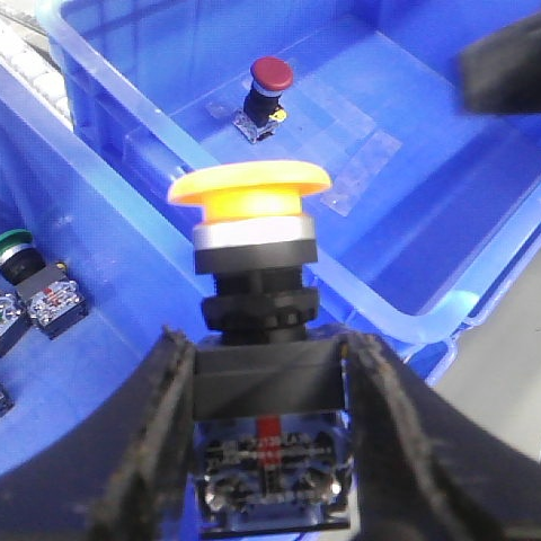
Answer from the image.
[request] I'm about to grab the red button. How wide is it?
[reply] 3.7 centimetres.
